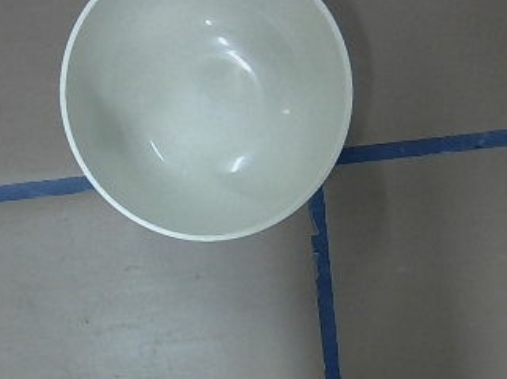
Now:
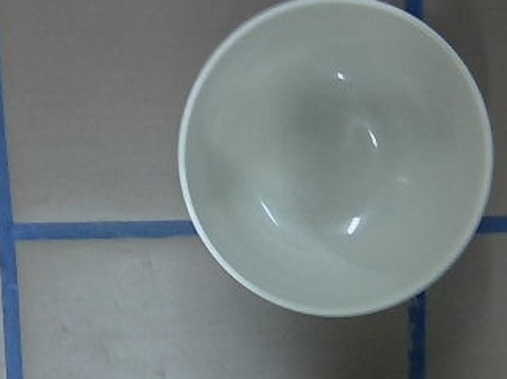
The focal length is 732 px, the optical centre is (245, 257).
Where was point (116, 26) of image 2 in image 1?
[8, 0]
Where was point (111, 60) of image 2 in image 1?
[7, 32]
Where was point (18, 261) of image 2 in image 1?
out of view
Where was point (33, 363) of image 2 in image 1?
out of view
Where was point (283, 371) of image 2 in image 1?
[199, 308]
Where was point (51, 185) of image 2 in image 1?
out of view
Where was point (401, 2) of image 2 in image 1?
out of view
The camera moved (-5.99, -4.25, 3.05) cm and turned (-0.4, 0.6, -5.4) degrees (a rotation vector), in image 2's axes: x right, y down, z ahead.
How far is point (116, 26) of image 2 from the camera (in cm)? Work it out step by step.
Same point in image 1: (8, 0)
Lens distortion: small
Without the rotation = (8, 0) rotated by (0.4, -0.6, 5.4) degrees = (25, -28)
Disparity in x = 25 - 116 = -91 px
Pixels from centre = 25 - 245 = -220 px
Depth = (focal length * move right - pixels from centre * move ahead) / disparity = (732 * (-5.99) - (-220) * 3.05) / (-91) = (-4384.68 - (-671)) / (-91) = -3713.68 / (-91) = 40.8 cm
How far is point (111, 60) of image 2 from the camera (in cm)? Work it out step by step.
Same point in image 1: (7, 32)
Lens distortion: small
Without the rotation = (7, 32) rotated by (0.4, -0.6, 5.4) degrees = (21, 4)
Disparity in x = 21 - 111 = -90 px
Pixels from centre = 21 - 245 = -224 px
Depth = (focal length * move right - pixels from centre * move ahead) / disparity = (732 * (-5.99) - (-224) * 3.05) / (-90) = (-4384.68 - (-683.2)) / (-90) = -3701.48 / (-90) = 41.1 cm
